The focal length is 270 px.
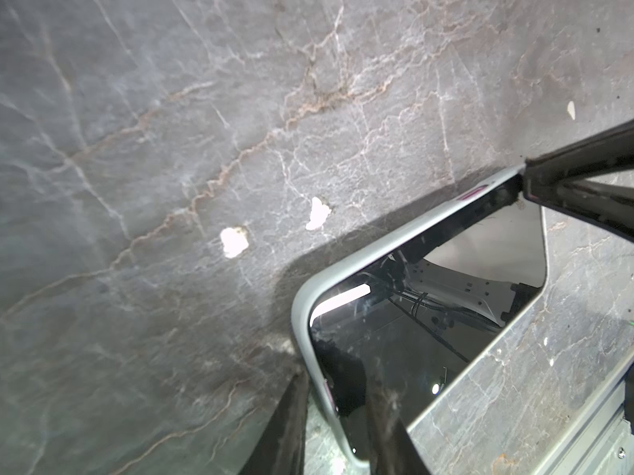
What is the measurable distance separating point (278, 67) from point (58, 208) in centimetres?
6.9

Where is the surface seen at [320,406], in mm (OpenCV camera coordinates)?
(2, 62, 105)

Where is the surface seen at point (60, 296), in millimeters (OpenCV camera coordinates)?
(-63, 14, 70)

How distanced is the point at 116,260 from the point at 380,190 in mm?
88

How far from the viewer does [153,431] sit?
8.1 cm

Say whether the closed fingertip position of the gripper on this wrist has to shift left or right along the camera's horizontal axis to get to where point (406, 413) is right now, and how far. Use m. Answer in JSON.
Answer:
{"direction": "right", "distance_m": 0.032}

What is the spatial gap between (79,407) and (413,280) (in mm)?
108

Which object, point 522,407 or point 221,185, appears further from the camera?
point 522,407

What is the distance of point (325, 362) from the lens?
0.090 metres

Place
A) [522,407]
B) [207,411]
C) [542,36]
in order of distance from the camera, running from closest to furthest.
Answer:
[207,411] → [542,36] → [522,407]

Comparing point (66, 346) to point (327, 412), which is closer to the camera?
point (66, 346)

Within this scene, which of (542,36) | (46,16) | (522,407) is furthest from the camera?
(522,407)

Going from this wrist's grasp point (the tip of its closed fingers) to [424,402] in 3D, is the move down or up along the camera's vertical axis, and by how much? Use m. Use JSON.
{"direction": "down", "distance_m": 0.017}

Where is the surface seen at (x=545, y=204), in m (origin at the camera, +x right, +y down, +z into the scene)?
(0.112, -0.015, 0.123)

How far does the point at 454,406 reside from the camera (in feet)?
0.460

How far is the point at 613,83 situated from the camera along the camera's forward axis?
7.21 inches

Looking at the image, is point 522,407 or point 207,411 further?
point 522,407

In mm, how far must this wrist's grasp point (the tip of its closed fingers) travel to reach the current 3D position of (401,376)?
31

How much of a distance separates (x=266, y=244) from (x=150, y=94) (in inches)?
1.93

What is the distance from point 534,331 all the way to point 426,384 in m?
0.112

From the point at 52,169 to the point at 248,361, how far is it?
0.234 ft

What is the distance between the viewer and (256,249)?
0.088 m

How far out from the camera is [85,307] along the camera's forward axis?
0.236 ft

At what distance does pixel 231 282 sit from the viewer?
0.086 meters

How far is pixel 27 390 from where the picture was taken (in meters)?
0.069

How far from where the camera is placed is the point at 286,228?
0.300 feet

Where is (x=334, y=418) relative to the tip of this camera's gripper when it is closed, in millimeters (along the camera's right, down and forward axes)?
(1, 11, 1)
